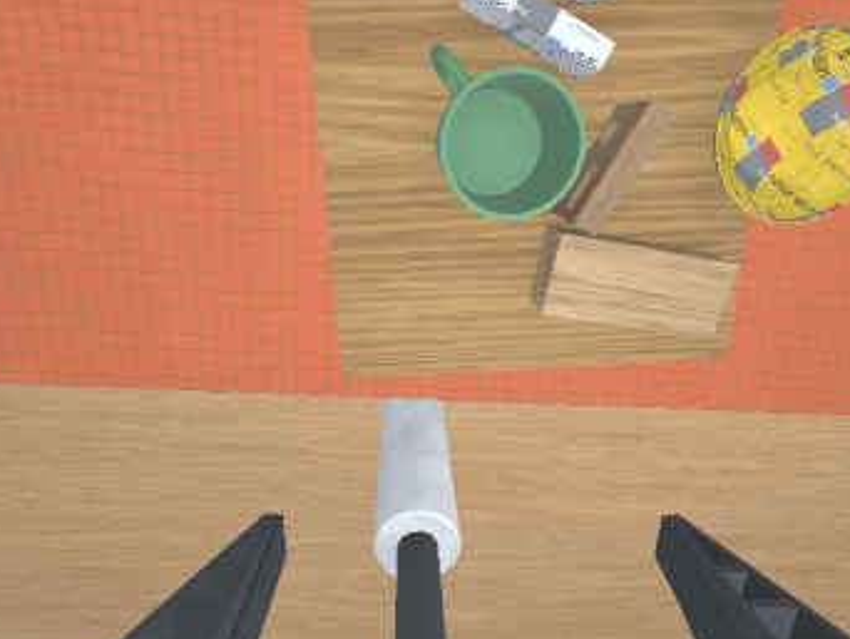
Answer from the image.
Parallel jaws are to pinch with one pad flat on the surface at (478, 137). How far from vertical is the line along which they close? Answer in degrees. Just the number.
0
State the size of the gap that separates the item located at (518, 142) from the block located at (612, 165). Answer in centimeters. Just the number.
2.8
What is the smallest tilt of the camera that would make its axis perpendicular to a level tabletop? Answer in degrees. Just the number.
20
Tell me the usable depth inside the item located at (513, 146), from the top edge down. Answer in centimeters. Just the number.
9.4
